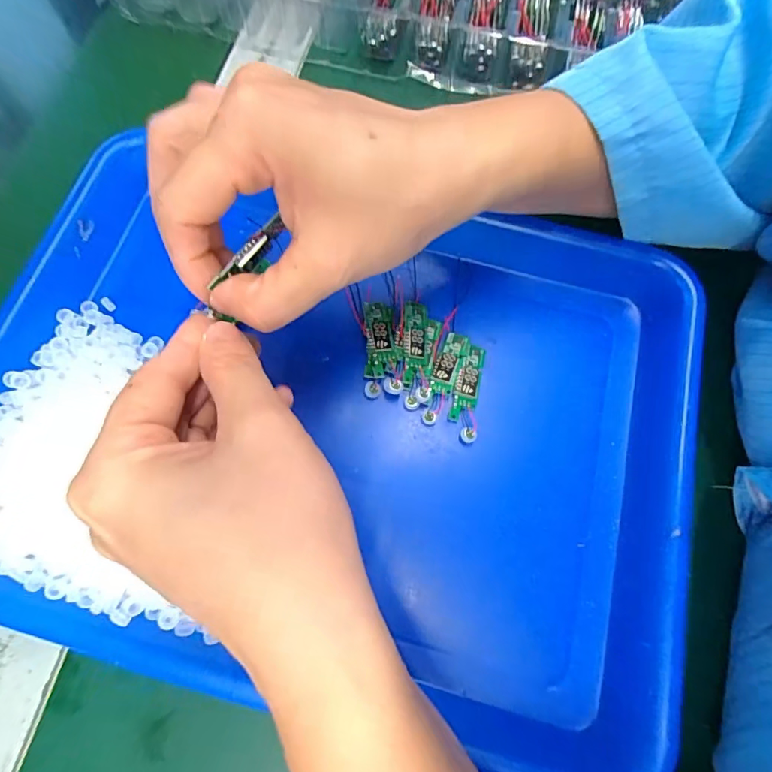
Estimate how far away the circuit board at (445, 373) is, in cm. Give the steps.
Opposite edges: (459, 334), (425, 424)
Real size ≈ 4.9 cm
Size in the image = √((459 − 425)² + (424 − 334)²) = 96 px
Focal length ≈ 470 px
Depth = focal length × real size / size in the image = 470 × 4.9 / 96 = 24.0 cm
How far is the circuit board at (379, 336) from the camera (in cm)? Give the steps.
Opposite edges: (378, 301), (380, 380)
Real size ≈ 4.0 cm
Size in the image = √((380 − 378)² + (380 − 301)²) = 79 px
Depth = focal length × real size / size in the image = 470 × 4.0 / 79 = 23.8 cm
